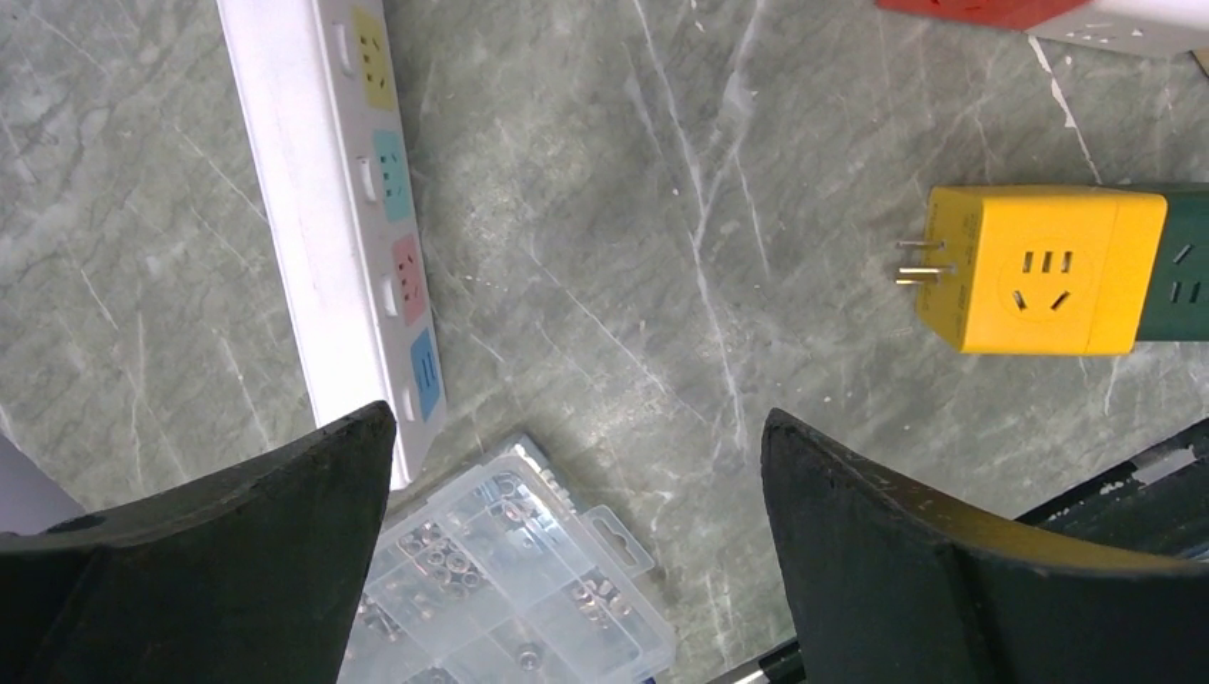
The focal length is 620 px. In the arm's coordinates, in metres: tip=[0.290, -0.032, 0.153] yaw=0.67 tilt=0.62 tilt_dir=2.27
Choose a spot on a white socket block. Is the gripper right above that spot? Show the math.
White socket block: at (308, 49)
Going straight down, the gripper lands at: (597, 302)
Gap right in the image ≈ -0.086 m
Gap up in the image ≈ 0.095 m
Image right, in the arm's axes = (cos(yaw), sin(yaw)) = (cos(0.67), sin(0.67)) = (0.784, 0.621)
Image up, in the arm's axes = (-sin(yaw), cos(yaw)) = (-0.621, 0.784)
Move = gap right × image right + gap up × image up = -0.086 × (0.784, 0.621) + 0.095 × (-0.621, 0.784) = (-0.126, 0.021) m
Goal = tip + move = (0.290, -0.032) + (-0.126, 0.021) = (0.164, -0.011) m
Distance to move = √((-0.126)² + 0.021²) = 0.128 m
Lined up (within 0.02 m)? 0.128 ≥ 0.02, so no
